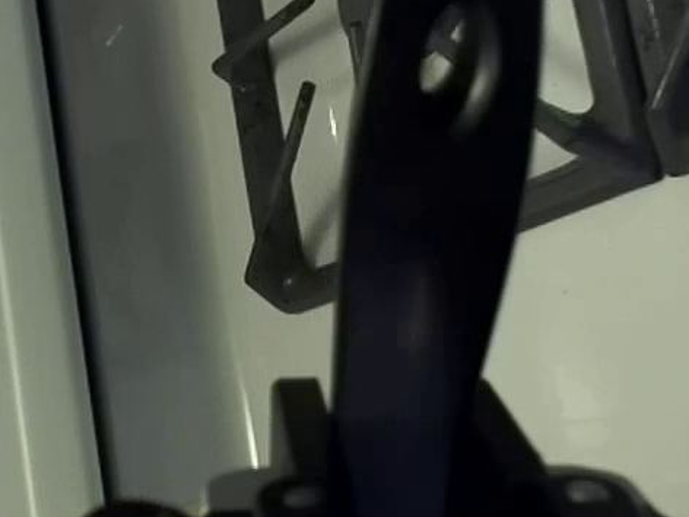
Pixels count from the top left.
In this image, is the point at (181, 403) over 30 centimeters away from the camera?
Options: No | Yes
Yes
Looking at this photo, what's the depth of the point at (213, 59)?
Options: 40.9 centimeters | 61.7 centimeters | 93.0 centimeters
61.7 centimeters
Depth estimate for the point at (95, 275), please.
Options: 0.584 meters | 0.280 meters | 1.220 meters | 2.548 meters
0.584 meters
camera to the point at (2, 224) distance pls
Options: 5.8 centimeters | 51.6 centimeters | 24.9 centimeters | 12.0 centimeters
51.6 centimeters
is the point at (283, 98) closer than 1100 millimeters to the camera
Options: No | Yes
Yes
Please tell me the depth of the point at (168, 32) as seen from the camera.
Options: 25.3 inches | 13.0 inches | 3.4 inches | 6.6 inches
25.3 inches
